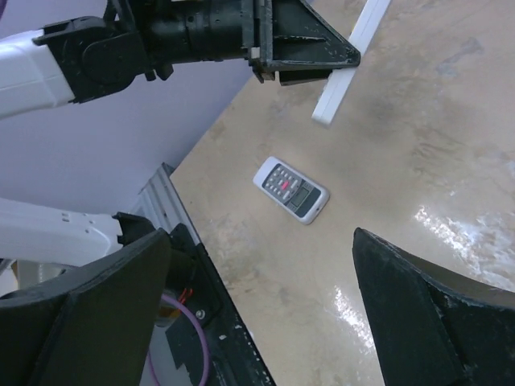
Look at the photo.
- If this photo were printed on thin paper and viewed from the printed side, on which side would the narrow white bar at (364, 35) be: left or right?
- right
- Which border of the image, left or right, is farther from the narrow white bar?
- left
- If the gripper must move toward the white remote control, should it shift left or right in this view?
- right
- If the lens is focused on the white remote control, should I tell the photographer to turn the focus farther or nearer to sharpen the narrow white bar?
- nearer
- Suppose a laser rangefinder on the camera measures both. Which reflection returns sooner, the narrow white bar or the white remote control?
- the narrow white bar
